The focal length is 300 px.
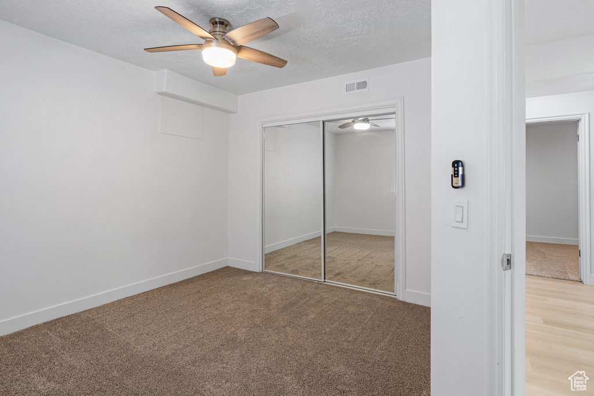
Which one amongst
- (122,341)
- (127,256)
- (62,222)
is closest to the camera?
(122,341)

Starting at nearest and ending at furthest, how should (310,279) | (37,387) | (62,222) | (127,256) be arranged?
(37,387), (62,222), (127,256), (310,279)

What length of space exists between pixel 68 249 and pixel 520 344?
3.44 m

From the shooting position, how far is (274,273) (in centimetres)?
416

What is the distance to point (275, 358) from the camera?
2111 mm

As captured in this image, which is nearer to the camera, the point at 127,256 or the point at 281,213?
the point at 127,256

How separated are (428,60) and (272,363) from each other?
10.2ft

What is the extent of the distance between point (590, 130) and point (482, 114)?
11.5 ft

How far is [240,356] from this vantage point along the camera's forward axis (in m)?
2.14

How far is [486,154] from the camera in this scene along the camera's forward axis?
3.59 ft

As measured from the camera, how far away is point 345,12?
2312 millimetres

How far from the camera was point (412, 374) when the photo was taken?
1.92 meters

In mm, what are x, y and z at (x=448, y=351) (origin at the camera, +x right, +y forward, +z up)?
(616, 1227, -622)

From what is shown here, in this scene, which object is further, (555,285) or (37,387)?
(555,285)

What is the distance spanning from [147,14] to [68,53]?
1.09 metres

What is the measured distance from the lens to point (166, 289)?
3.51m

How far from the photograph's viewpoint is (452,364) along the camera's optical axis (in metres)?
1.21

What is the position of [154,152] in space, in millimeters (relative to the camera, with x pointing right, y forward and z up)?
(-1667, 3537, 530)

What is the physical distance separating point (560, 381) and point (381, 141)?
2.47 m

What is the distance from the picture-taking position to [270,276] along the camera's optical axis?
4.04 metres

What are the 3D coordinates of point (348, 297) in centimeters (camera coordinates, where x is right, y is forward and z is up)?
(55, 326, -108)

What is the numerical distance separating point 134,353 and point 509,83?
2.69 metres
